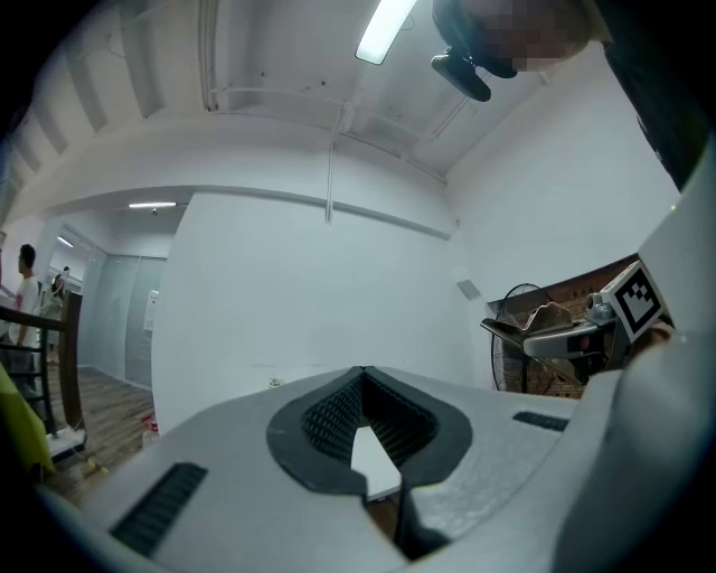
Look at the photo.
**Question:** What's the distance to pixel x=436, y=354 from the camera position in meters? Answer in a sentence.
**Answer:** The distance from the camera to pixel x=436, y=354 comes out to 1.17 meters.

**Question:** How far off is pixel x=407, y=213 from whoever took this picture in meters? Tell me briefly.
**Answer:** The depth of pixel x=407, y=213 is 1.41 meters.

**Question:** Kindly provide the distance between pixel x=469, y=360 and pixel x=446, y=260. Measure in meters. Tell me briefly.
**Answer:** The 3D distance between pixel x=469, y=360 and pixel x=446, y=260 comes to 0.95 meters.

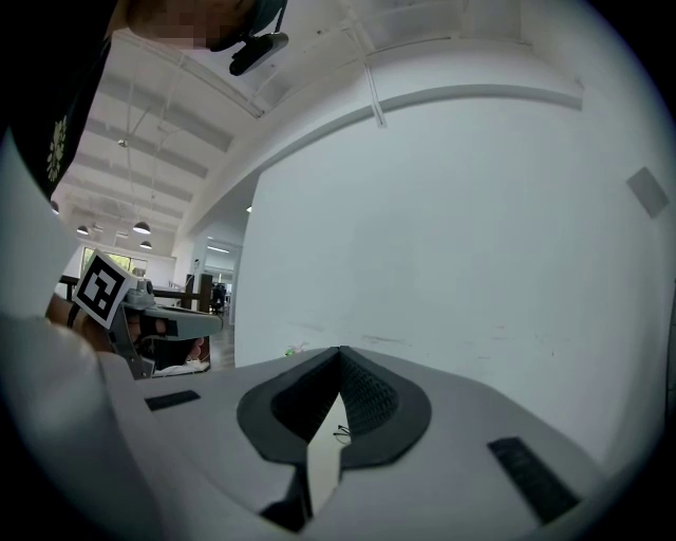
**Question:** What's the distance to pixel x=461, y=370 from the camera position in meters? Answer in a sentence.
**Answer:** The distance from the camera to pixel x=461, y=370 comes out to 0.34 meters.

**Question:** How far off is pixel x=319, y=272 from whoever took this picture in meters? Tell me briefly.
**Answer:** The depth of pixel x=319, y=272 is 0.66 meters.

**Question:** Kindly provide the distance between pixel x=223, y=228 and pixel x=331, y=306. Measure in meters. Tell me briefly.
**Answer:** The 3D distance between pixel x=223, y=228 and pixel x=331, y=306 comes to 5.18 meters.

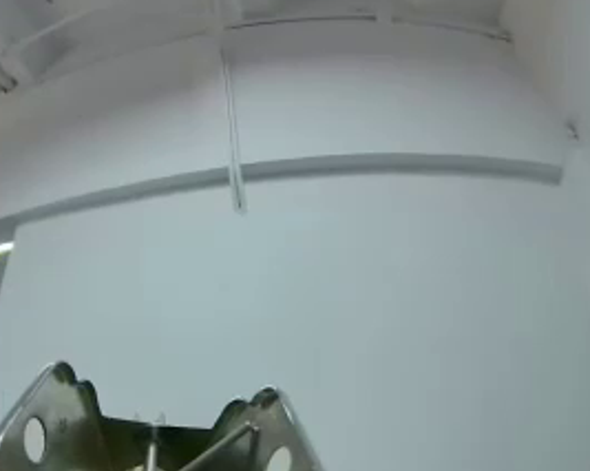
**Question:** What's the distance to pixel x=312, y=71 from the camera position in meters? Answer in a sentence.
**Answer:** The distance from the camera to pixel x=312, y=71 comes out to 1.54 meters.

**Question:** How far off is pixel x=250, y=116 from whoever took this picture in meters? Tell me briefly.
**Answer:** The depth of pixel x=250, y=116 is 1.40 meters.

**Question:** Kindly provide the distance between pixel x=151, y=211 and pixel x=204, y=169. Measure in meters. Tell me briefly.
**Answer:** The 3D distance between pixel x=151, y=211 and pixel x=204, y=169 comes to 0.25 meters.

